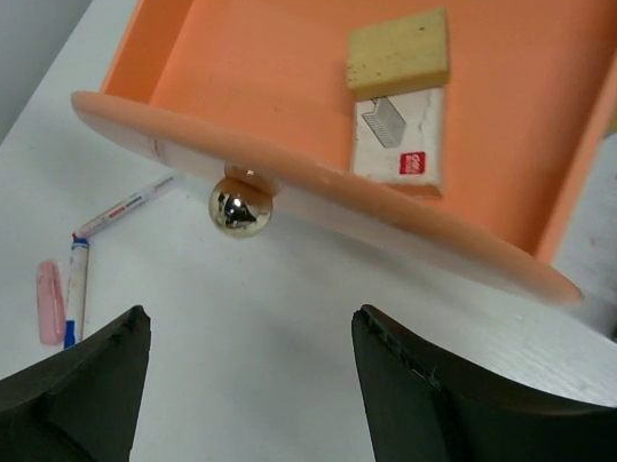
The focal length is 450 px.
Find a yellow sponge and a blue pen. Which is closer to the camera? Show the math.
Yellow sponge: pixel (400, 56), depth ≈ 14.7 cm
Blue pen: pixel (79, 253), depth ≈ 43.9 cm
Compare the depths: 14.7 < 43.9
Answer: yellow sponge
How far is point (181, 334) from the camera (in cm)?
38.4
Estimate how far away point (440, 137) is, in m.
0.15
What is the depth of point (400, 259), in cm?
32.8
